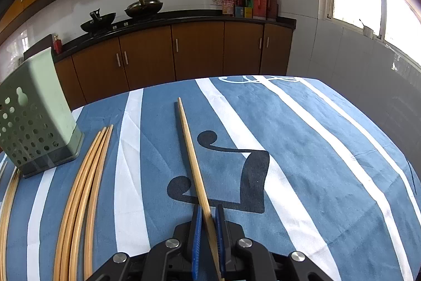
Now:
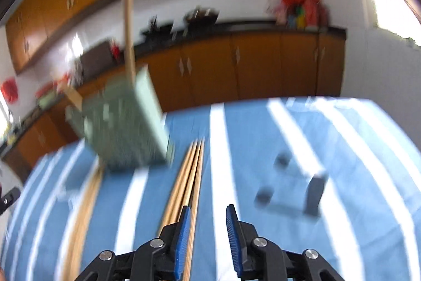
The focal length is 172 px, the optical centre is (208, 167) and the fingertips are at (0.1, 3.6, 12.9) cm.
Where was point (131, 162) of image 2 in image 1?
[40, 161]
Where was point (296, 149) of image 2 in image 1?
[226, 125]
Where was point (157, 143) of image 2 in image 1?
[59, 134]
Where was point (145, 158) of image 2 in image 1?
[51, 153]
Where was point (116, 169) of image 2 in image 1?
[29, 172]
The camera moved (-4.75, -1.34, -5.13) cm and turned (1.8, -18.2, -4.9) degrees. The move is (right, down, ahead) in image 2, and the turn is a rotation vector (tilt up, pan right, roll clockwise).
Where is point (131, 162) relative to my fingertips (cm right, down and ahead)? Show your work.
In image 1: (40, 161)
Lens distortion: too large to triangulate
Depth by eye ≈ 25.2 cm
Right of the camera ≈ -12.2 cm
Down from the camera ≈ -0.8 cm
From the fingertips = (right, down, depth) − fingertips = (-12.2, -0.8, 25.2) − (0.1, 3.6, 12.9) = (-12.3, -4.4, 12.3) cm
Between the fingers? no
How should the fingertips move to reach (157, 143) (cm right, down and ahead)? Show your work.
In image 1: (59, 134)
Lens distortion: too large to triangulate
Depth by eye ≈ 23.1 cm
Right of the camera ≈ -7.1 cm
Down from the camera ≈ -3.3 cm
From the fingertips = (right, down, depth) − fingertips = (-7.1, -3.3, 23.1) − (0.1, 3.6, 12.9) = (-7.2, -6.9, 10.2) cm
Between the fingers? no
